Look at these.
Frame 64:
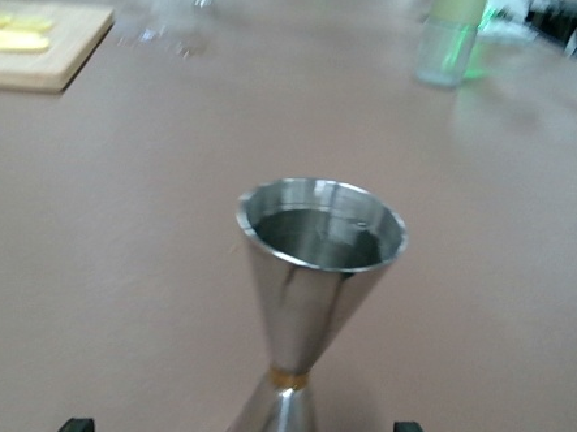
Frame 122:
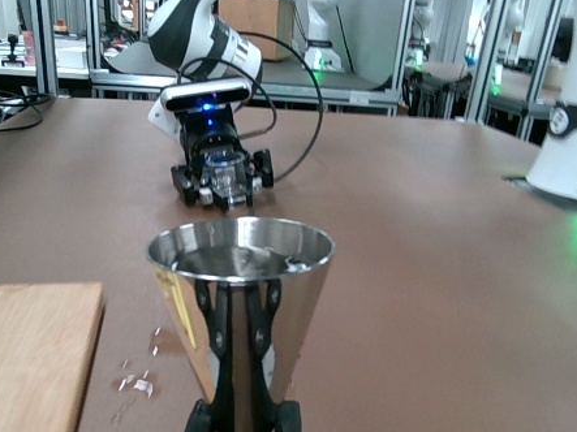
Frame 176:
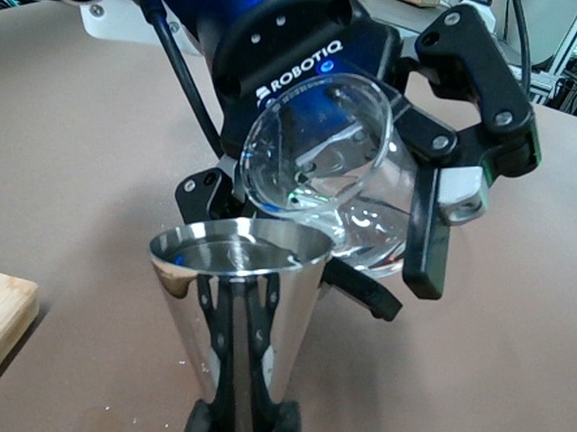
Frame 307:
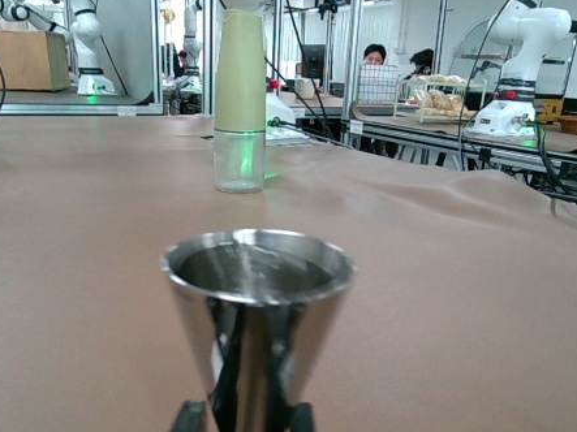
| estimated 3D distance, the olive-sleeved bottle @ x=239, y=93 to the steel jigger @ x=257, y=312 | 23.6 in. |
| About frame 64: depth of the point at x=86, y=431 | 5.5 in. |
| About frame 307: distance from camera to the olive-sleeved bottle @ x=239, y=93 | 26.5 in. |
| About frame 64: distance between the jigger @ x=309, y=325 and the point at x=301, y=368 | 1.3 in. |
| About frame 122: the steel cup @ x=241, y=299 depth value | 4.3 in. |
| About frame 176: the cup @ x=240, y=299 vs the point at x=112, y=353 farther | The point at x=112, y=353. |
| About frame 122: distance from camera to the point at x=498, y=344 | 16.4 in. |
